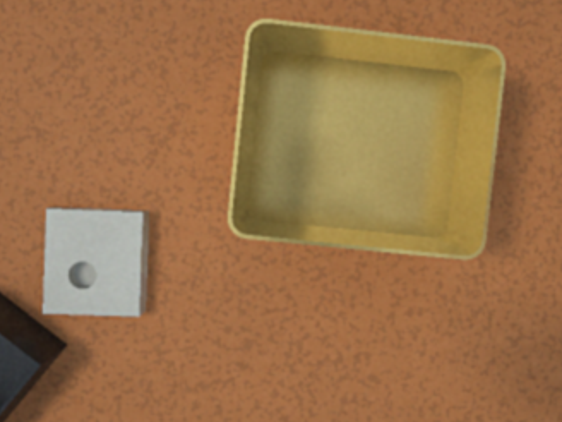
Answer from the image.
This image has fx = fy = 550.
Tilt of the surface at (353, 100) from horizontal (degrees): 0
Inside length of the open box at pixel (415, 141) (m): 0.141
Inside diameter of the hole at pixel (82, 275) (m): 0.018
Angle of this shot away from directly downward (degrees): 6
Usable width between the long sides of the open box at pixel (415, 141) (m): 0.117
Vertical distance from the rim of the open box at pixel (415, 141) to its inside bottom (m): 0.076
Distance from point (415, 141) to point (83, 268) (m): 0.243
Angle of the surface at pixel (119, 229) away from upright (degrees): 90
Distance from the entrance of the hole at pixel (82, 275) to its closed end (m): 0.010
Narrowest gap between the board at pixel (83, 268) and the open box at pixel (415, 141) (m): 0.065
